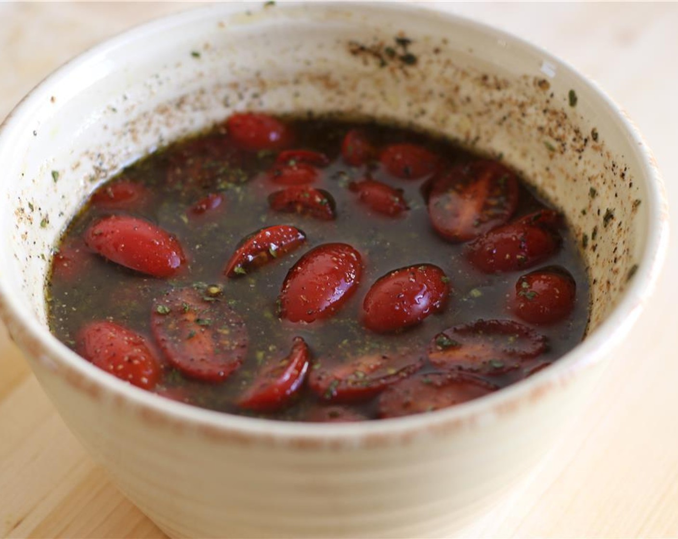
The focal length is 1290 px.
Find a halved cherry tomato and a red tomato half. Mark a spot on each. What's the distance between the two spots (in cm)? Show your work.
Halved cherry tomato: pixel (430, 394), depth: about 32.1 cm
Red tomato half: pixel (485, 346), depth: about 34.6 cm
Gap in the image plane: about 2.0 cm
Depth gap = 34.6 - 32.1 = 2.5 cm
Distance = sqrt(gap in the image plane^2 + depth gap^2) = sqrt(2.0^2 + 2.5^2) = 3.2 cm
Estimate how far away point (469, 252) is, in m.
0.383
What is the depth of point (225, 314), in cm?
35.8
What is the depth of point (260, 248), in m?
0.378
